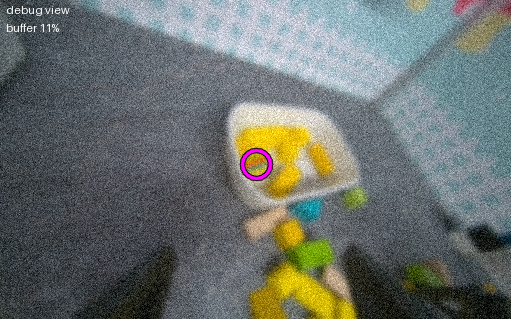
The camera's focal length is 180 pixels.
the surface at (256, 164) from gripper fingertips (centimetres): 19.2
